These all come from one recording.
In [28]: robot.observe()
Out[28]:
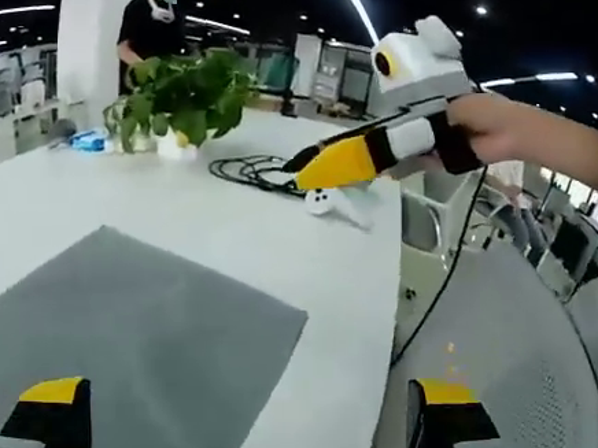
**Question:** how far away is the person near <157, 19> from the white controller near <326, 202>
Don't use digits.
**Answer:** One hundred fifty-four centimetres.

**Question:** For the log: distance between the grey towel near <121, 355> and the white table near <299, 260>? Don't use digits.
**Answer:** Twenty-six centimetres.

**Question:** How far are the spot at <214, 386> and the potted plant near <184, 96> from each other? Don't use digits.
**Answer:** Fifty-nine centimetres.

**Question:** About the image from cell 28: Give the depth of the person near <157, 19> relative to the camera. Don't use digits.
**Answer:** One hundred nineteen centimetres.

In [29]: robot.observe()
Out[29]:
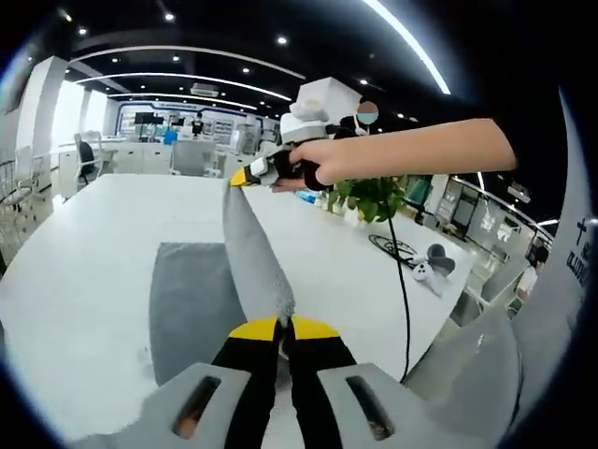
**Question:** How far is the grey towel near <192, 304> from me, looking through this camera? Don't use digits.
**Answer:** Twenty-seven centimetres.

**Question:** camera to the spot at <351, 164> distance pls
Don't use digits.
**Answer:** Twenty-two centimetres.

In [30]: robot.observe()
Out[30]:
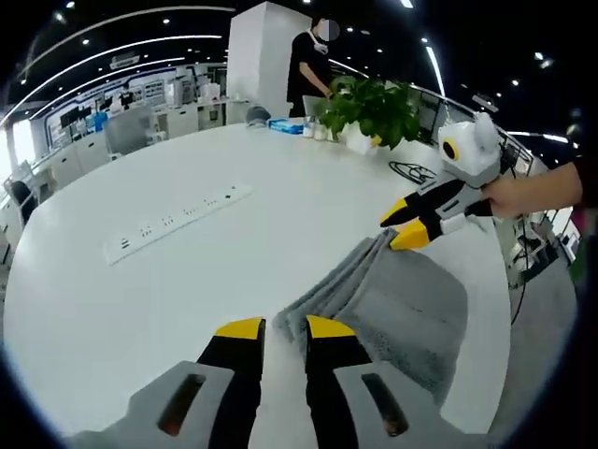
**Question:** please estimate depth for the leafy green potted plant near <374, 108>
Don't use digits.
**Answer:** Forty-nine centimetres.

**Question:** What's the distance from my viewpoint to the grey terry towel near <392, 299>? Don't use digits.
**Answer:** Seventeen centimetres.

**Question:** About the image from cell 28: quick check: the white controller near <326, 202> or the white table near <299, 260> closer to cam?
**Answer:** The white table.

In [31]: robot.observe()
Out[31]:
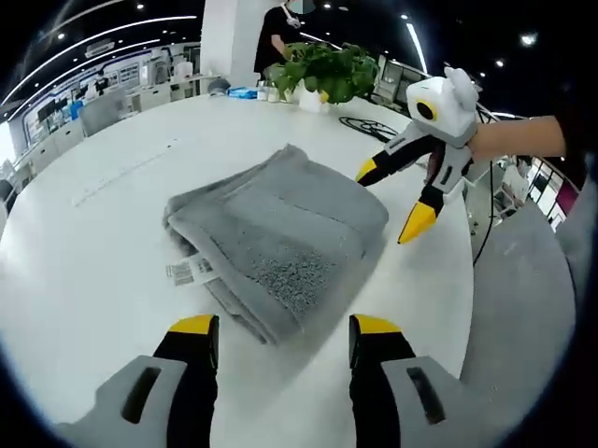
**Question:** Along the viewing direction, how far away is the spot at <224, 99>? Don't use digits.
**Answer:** Sixty-eight centimetres.

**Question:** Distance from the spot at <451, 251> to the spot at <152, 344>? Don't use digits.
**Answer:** Thirty-eight centimetres.

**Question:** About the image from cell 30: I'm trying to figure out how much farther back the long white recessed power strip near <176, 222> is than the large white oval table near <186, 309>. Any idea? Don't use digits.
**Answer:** Ten centimetres.

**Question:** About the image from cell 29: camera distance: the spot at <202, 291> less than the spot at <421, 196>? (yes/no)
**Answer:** Yes.

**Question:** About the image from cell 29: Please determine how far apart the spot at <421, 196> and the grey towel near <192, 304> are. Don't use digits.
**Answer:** Two hundred eight centimetres.

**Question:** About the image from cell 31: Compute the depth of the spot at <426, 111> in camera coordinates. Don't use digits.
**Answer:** Fourteen centimetres.

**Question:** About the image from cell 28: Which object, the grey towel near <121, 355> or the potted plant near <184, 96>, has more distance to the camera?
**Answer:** The potted plant.

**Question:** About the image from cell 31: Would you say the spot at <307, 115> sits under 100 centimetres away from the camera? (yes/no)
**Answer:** Yes.

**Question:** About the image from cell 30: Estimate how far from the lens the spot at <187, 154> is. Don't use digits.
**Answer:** Fifty-two centimetres.

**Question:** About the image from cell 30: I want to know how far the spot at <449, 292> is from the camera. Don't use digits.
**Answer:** Eighteen centimetres.

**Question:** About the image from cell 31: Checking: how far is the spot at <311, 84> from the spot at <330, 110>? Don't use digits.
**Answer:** Twenty-two centimetres.

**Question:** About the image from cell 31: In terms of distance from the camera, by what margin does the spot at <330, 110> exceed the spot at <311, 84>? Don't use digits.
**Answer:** Twenty centimetres.

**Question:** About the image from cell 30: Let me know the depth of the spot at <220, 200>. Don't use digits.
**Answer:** Thirty-three centimetres.

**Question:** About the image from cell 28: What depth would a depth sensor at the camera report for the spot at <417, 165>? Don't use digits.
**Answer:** Twenty-four centimetres.

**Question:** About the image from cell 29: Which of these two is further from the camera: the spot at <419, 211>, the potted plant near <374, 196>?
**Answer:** The spot at <419, 211>.

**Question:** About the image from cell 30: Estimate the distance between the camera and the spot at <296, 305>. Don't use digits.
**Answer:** Eighteen centimetres.

